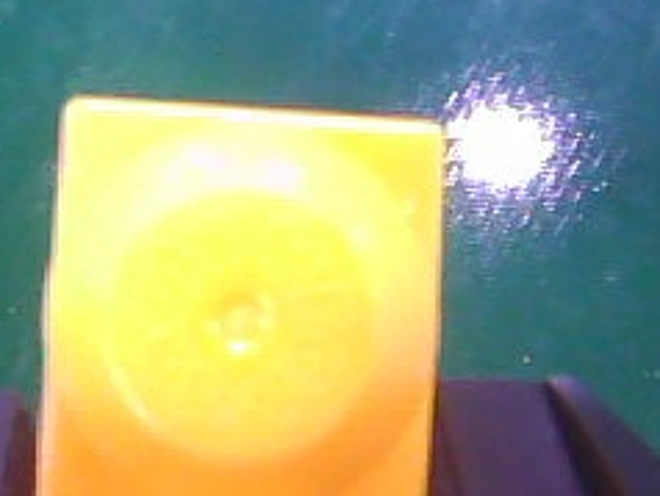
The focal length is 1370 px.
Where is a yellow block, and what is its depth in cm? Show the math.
Location: (245, 250)
Edge pixels: (39, 463), (421, 488)
Apparent size = √((421 - 39)² + (488 - 463)²) = 383 px
Real size ≈ 2.9 cm
Distance from the camera = focal length · real size / apparent size = 1370 · 2.9 / 383 = 10.4 cm
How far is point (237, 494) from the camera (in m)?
0.10
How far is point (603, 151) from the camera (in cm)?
29.7
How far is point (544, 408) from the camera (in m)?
0.10
